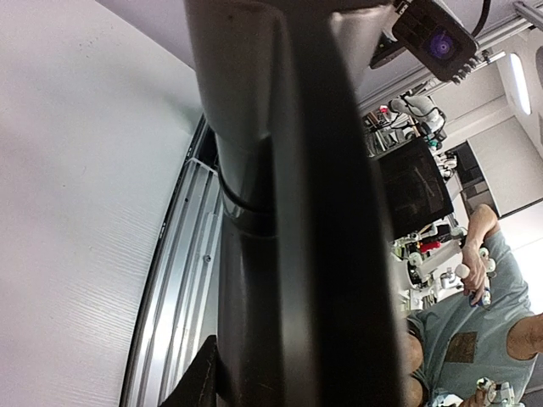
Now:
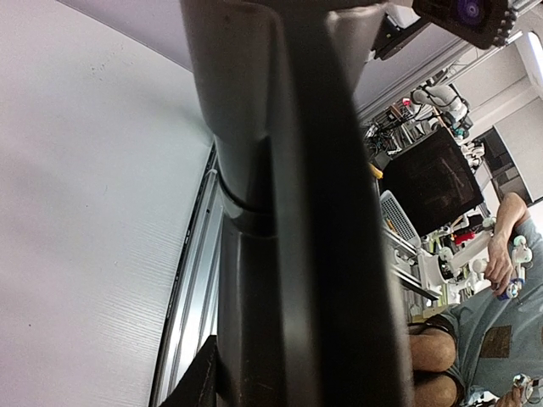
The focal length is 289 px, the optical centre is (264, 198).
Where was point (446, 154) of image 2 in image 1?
[419, 163]
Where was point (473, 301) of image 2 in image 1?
[439, 307]
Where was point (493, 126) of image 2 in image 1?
[466, 140]
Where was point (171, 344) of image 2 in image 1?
[144, 336]
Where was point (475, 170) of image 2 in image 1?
[446, 180]
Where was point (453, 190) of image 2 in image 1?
[423, 199]
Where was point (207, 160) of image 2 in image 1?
[188, 148]
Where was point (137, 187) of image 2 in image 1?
[117, 170]
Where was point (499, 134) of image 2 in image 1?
[471, 148]
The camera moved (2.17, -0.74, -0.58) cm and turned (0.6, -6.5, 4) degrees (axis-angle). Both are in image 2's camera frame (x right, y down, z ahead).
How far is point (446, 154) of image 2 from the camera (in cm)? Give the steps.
In image 1: (419, 163)
Lens distortion: too large to triangulate
Estimated depth ≈ 131.6 cm
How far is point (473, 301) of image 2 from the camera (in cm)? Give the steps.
In image 1: (439, 307)
Lens distortion: too large to triangulate
Estimated depth ≈ 79.7 cm
